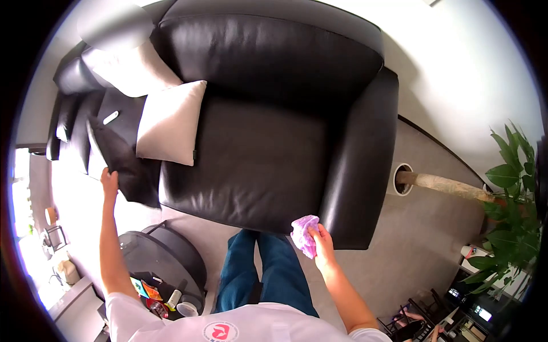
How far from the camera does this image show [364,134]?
2.183 ft

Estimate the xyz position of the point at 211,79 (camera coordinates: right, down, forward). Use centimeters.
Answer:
(-33.1, -47.0, 68.3)

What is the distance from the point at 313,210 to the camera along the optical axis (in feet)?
2.96

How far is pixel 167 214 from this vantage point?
124.3cm

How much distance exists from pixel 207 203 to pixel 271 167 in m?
0.37

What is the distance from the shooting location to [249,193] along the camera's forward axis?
829mm

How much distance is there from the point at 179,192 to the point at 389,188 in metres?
1.38

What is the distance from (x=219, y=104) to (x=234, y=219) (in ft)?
1.93

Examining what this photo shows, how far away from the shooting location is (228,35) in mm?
449

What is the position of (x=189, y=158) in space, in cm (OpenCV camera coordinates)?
(-42.2, -9.4, 71.5)

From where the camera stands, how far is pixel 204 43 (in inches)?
18.46

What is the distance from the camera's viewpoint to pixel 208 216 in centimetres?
83.4

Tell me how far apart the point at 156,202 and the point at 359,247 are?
43.28 inches

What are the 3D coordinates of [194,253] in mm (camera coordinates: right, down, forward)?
(-746, 632, 1265)

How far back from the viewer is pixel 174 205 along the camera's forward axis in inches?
33.07

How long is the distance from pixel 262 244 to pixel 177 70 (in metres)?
1.13

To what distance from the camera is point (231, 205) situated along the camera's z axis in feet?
2.70
